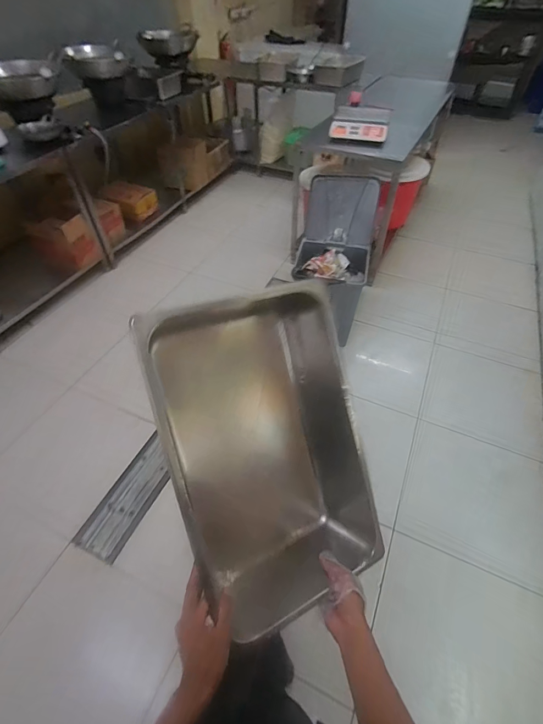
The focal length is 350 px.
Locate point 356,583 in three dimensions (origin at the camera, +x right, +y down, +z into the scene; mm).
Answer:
(142, 370, 587)

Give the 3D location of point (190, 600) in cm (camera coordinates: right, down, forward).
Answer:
(-11.6, 34.3, 50.6)

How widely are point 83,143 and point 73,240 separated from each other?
0.62 meters

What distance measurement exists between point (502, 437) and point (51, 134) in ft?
10.04

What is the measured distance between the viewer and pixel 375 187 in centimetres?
204.0

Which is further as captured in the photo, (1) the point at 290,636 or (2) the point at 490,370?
(2) the point at 490,370

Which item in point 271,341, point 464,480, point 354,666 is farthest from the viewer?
point 464,480

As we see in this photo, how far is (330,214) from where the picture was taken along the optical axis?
209.4 centimetres

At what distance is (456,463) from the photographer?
1772 millimetres

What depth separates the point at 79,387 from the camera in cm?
208.8

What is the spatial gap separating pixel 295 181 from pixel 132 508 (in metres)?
2.23

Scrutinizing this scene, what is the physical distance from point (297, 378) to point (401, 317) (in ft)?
6.26

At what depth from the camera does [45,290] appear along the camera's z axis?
238.5cm

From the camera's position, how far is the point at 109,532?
1492 mm

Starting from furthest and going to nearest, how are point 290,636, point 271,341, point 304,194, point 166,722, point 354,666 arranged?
point 304,194, point 290,636, point 271,341, point 354,666, point 166,722

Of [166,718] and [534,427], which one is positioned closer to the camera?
[166,718]

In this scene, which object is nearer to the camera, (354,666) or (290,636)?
(354,666)

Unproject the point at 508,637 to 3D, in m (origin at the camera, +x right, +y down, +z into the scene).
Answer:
(0.870, 1.011, 1.291)

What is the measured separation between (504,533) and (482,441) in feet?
1.39

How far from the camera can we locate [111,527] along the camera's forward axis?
1.50 metres

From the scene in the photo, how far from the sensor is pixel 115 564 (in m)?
1.42

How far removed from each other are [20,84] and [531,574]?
3.55 metres

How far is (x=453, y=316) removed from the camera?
2.33 meters
